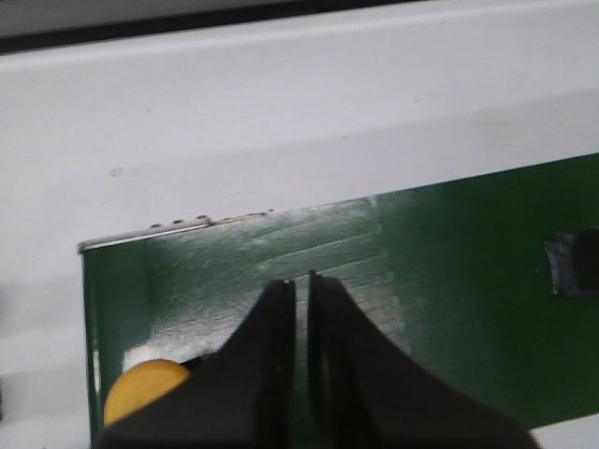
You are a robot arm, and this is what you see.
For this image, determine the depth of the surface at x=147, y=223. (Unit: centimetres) 34.2 centimetres, roughly.
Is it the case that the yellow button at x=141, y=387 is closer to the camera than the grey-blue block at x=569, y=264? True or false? true
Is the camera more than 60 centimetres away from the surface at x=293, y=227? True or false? false
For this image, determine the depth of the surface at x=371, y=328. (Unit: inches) Looks like 3.5 inches.
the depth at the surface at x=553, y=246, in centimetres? Approximately 27.6 centimetres.
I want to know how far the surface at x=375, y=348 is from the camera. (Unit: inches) The depth is 3.2 inches.
